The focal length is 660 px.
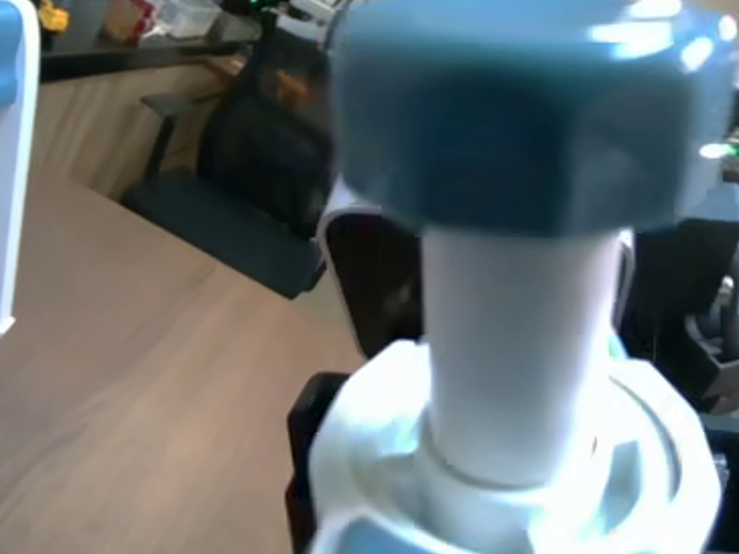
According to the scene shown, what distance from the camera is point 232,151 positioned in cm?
200.5

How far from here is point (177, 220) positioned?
172.3 cm

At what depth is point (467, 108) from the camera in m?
0.053

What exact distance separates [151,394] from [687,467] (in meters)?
0.636

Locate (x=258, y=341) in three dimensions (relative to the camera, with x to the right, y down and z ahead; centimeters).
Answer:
(-13.1, 8.0, 83.2)

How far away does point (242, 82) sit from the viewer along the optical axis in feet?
6.498

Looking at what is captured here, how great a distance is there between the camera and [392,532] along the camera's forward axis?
7.1 centimetres

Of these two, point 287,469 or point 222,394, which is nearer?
point 287,469

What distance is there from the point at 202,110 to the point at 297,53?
325mm

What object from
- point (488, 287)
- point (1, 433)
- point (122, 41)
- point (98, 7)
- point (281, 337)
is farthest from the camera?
point (98, 7)

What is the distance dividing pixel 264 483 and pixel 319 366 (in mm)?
244

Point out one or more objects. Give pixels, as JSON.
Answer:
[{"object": "blue plunger cap", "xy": [528, 106]}]

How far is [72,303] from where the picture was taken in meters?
0.715

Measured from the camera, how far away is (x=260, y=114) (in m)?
1.987

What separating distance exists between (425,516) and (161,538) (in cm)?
51.4

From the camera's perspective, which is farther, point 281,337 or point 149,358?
point 281,337

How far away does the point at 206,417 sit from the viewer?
2.199 ft

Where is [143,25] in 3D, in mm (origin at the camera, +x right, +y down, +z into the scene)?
(-539, -610, 1687)
